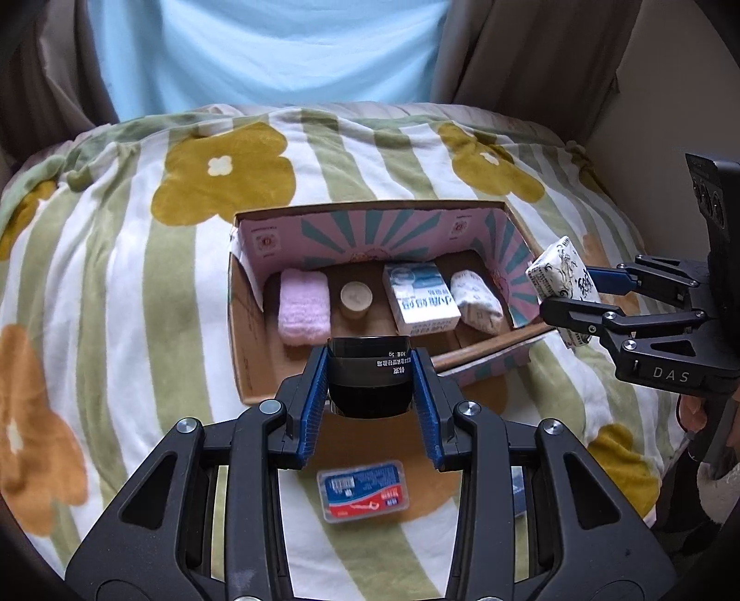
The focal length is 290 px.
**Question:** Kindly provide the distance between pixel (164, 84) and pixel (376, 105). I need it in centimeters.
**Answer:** ~65.7 cm

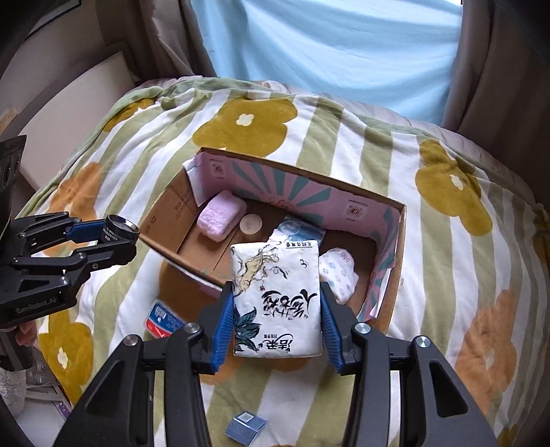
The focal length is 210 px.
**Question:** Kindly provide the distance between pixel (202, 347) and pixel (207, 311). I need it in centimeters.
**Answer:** ~2.2 cm

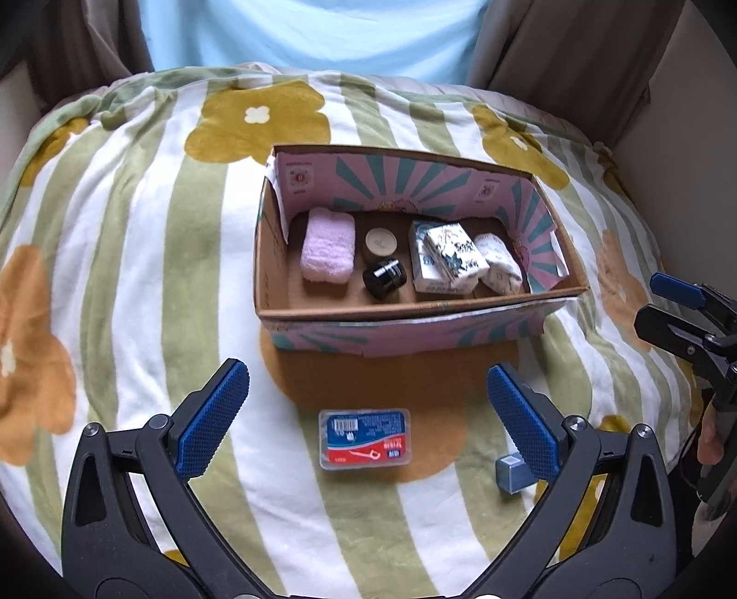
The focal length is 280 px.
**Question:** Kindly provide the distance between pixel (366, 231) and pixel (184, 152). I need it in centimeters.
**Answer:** ~31.1 cm

